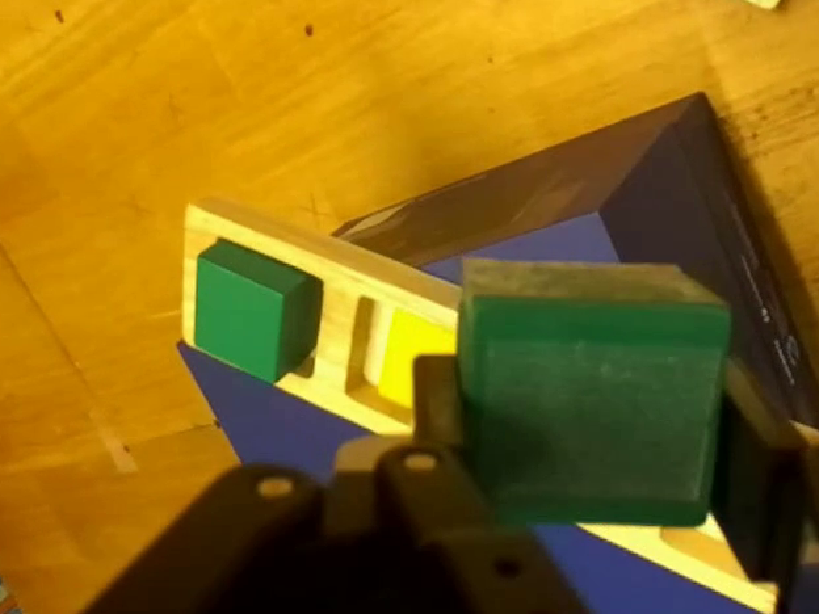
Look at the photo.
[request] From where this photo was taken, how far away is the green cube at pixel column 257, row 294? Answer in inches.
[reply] About 11.0 inches
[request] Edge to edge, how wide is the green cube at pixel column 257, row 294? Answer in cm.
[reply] About 3.9 centimetres
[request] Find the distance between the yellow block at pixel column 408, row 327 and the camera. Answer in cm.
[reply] About 27.6 centimetres
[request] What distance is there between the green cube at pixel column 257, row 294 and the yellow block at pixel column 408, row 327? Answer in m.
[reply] About 0.045 metres
